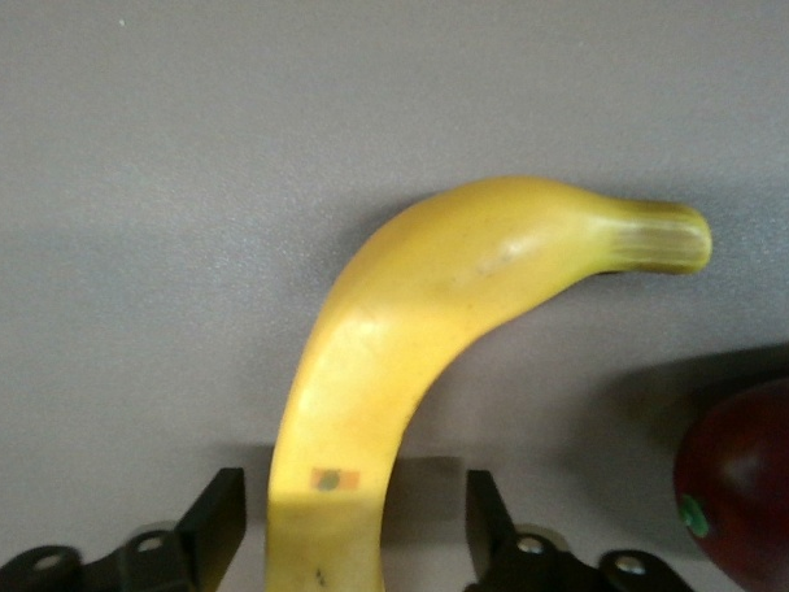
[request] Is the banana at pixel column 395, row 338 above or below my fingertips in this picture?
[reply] The banana at pixel column 395, row 338 appears above the fingertips in the picture.
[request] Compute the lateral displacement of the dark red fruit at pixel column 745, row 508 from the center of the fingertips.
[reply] 8.9 centimetres to the right, more or less.
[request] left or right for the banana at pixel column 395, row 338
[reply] The answer is right.
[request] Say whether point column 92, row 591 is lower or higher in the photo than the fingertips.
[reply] In the photo, point column 92, row 591 appears lower than the fingertips.
